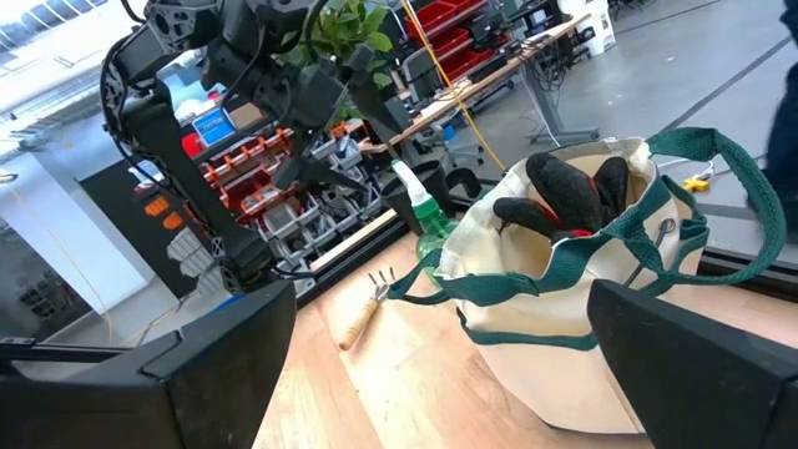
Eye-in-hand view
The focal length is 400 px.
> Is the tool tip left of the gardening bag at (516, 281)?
Yes
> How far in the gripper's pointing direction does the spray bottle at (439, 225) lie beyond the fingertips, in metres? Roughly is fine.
0.39 m
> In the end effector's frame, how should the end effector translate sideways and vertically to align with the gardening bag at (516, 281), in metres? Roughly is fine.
Right: 0.05 m and down: 0.05 m
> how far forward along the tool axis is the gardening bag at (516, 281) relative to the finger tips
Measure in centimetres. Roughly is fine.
10 cm
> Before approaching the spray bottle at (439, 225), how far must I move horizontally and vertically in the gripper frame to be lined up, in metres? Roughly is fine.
Right: 0.04 m and down: 0.12 m
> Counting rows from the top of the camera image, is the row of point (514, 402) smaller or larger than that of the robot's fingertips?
Larger
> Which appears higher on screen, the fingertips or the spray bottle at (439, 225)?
The spray bottle at (439, 225)
